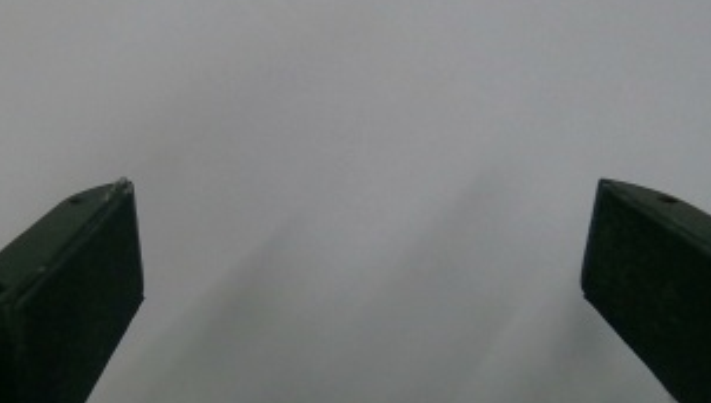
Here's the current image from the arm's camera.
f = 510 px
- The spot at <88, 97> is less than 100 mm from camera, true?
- no
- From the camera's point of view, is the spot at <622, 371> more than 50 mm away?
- yes
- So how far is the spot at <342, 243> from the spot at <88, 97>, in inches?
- About 3.7 in apart.
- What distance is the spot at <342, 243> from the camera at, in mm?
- 130 mm from the camera.
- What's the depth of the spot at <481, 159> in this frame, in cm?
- I'd say 13.7 cm.
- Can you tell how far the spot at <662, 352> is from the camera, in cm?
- The camera is 8.5 cm from the spot at <662, 352>.
